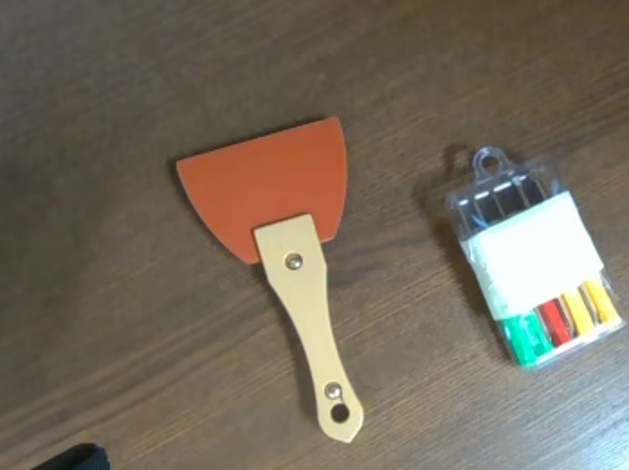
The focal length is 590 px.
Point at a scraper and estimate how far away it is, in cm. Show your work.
Position in the image: (267, 182)
Edge pixels: (257, 140), (340, 440)
Span in the image = sqrt((340 - 257)^2 + (440 - 140)^2) = 311 px
Real span ≈ 18.0 cm
Distance = focal length * real span / span in the image = 590 * 18.0 / 311 = 34.1 cm
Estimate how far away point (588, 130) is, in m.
0.37
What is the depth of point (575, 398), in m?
0.35
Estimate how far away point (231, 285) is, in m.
0.35
